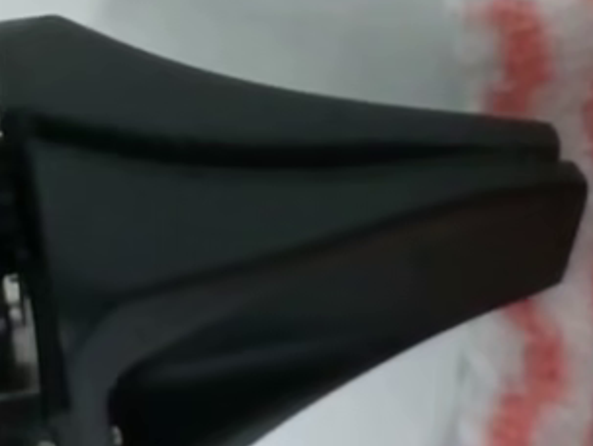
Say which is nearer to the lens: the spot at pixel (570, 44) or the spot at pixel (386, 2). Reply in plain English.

The spot at pixel (570, 44) is closer to the camera.

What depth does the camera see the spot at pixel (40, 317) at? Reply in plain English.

Roughly 4.9 inches.

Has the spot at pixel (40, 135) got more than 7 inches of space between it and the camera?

No.

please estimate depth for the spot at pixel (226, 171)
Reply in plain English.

Depth: 5.3 inches.

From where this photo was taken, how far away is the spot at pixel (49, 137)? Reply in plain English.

I'd estimate 5.2 inches.

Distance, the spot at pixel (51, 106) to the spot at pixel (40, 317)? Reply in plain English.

My estimate is 1.0 inches.

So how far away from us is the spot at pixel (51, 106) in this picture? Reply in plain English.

The depth is 5.3 inches.

